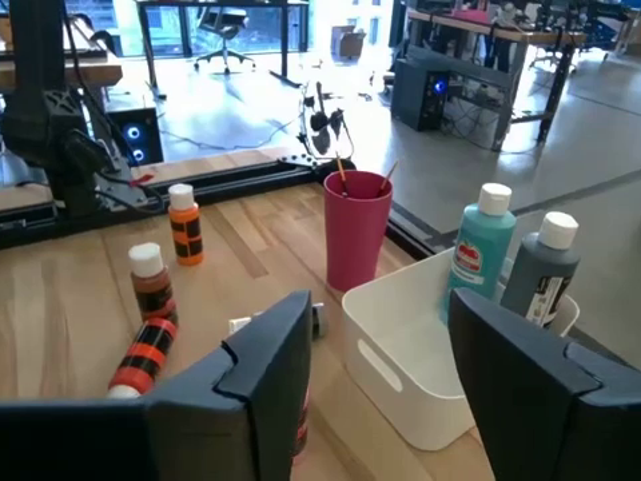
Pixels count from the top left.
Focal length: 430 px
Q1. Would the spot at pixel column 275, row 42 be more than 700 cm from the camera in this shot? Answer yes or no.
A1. No

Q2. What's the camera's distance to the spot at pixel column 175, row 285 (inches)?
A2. 20.7 in

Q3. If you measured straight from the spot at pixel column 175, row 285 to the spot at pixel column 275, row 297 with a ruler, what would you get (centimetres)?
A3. 12.0 cm

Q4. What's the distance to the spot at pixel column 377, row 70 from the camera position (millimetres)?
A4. 4663 mm

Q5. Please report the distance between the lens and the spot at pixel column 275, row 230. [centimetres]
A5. 63.2 cm

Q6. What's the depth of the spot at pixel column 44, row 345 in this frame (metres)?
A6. 0.441 m

